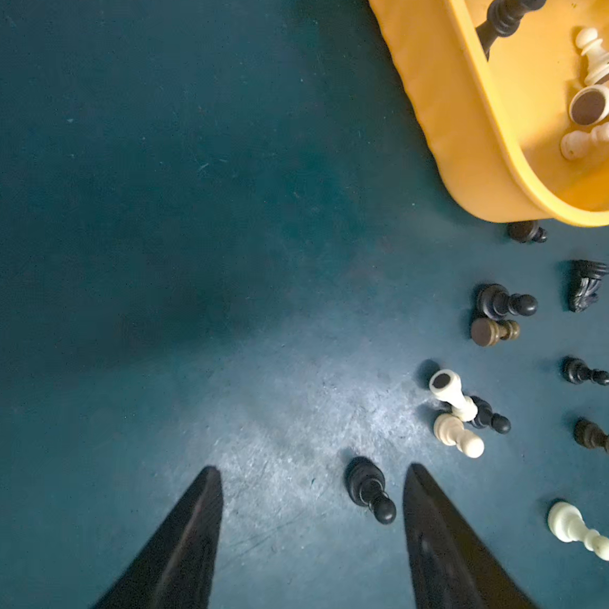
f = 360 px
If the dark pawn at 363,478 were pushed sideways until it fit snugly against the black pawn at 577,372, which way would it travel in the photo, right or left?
Right
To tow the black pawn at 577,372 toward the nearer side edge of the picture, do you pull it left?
No
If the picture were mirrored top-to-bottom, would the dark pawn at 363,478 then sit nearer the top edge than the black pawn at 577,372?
Yes
